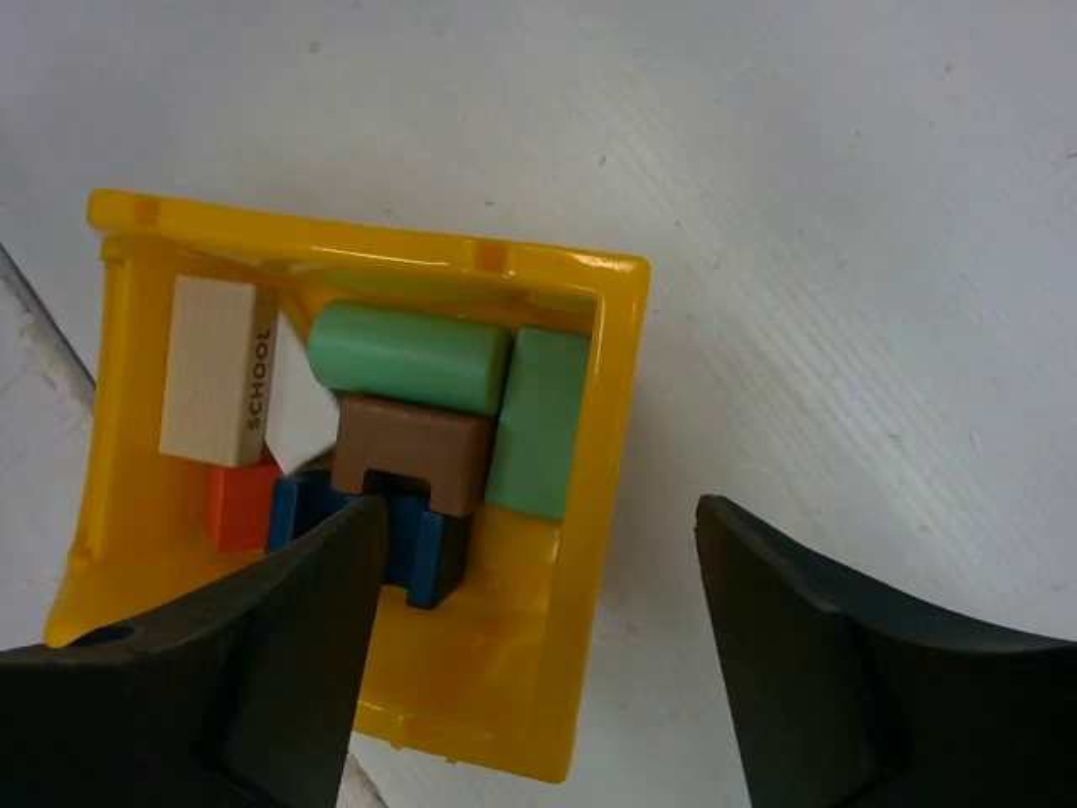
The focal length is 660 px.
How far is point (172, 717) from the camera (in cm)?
6.3
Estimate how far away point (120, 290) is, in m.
0.19
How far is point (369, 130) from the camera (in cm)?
22.9
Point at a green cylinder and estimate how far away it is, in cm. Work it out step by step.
Location: (413, 357)
Edges: (310, 340), (506, 372)
Span in pixels = sqrt((506 - 310)^2 + (372 - 340)^2) = 199 px
Physical span ≈ 5.8 cm
Depth = focal length * physical span / span in pixels = 660 * 5.8 / 199 = 19.2 cm
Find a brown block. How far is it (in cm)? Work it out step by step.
Location: (440, 446)
Edges: (337, 443), (486, 469)
Span in pixels = sqrt((486 - 337)^2 + (469 - 443)^2) = 151 px
Physical span ≈ 4.4 cm
Depth = focal length * physical span / span in pixels = 660 * 4.4 / 151 = 19.2 cm
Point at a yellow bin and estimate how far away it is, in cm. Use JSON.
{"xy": [443, 699], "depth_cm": 16.5}
